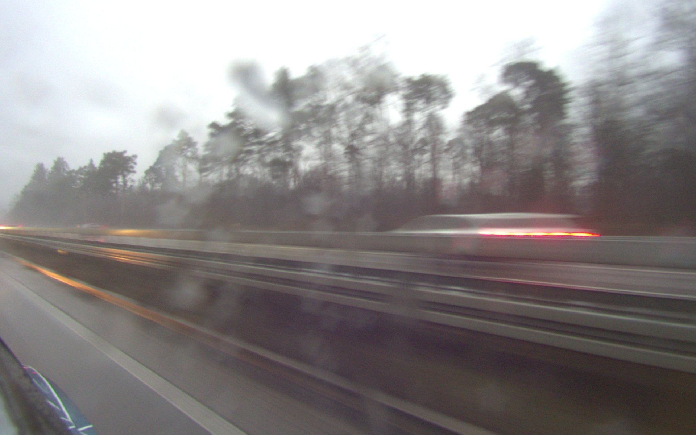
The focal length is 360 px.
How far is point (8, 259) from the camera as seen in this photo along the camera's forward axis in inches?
650

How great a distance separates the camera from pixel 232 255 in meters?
7.01

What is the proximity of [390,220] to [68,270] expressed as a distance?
29.5m

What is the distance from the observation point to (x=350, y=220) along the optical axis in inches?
1545

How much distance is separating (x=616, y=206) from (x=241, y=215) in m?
54.1

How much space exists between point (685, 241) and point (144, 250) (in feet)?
30.7

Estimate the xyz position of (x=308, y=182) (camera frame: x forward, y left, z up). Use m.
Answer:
(64.01, 6.01, 5.73)

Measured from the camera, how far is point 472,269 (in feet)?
11.6

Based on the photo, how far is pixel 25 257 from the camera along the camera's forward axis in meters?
15.1

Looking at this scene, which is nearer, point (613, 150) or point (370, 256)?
point (370, 256)

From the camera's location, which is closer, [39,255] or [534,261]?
[534,261]

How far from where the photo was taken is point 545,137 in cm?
2748

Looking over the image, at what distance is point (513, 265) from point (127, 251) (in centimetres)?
1011

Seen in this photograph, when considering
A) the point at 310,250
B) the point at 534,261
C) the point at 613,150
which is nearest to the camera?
the point at 534,261

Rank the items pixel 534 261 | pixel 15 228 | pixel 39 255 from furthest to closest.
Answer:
1. pixel 15 228
2. pixel 39 255
3. pixel 534 261

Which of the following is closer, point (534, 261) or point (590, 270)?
point (590, 270)

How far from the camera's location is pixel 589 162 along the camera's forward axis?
863cm

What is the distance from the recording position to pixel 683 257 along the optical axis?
2.45 metres

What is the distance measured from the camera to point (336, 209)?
133 feet

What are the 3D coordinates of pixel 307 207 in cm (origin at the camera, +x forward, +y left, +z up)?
(496, 48, 12)

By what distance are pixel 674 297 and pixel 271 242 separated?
24.8 m

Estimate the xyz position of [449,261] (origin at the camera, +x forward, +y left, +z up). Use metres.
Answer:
(3.54, -1.05, -0.44)

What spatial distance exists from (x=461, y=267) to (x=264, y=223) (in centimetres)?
5056
